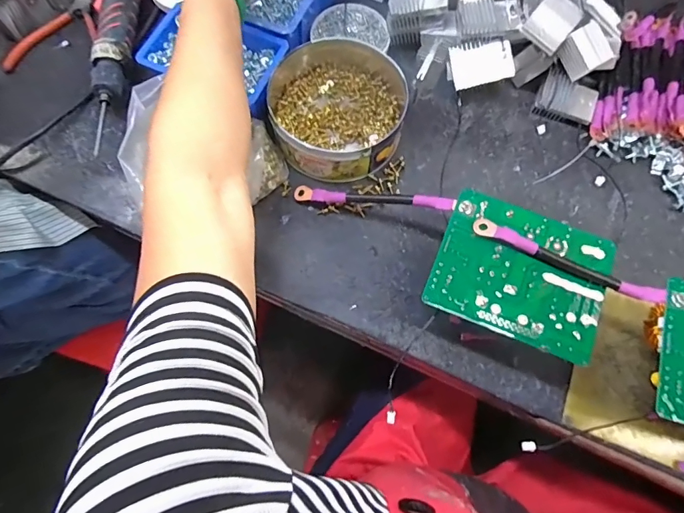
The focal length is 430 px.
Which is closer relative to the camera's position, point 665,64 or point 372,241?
point 372,241

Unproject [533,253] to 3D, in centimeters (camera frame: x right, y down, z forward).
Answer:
(17.3, -0.3, 38.8)

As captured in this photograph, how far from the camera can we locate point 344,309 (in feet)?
1.444

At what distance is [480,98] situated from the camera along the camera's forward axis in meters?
0.526

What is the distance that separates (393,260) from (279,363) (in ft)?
2.376

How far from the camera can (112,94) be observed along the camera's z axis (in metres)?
0.486

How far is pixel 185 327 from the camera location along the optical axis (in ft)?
0.745

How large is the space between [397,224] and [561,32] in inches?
10.73

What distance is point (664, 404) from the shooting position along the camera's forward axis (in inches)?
13.87

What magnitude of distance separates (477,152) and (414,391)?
328 mm

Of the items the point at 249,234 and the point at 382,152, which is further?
the point at 382,152

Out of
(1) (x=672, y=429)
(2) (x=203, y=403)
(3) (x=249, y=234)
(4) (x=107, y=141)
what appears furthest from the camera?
(4) (x=107, y=141)

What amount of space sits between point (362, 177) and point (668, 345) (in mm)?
328

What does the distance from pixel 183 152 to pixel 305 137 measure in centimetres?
21.9

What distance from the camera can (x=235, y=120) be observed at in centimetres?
33.9

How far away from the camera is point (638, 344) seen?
440 millimetres

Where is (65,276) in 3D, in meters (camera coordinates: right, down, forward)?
(-0.337, 0.025, 0.526)

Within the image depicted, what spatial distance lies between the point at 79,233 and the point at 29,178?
0.079 meters

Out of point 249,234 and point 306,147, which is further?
point 306,147

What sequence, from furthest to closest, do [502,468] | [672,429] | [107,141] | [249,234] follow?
[502,468] → [107,141] → [672,429] → [249,234]

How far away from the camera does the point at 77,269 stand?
0.532 metres

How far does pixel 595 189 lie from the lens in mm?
492

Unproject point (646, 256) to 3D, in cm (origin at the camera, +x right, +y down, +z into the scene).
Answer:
(33.2, 0.0, 46.9)
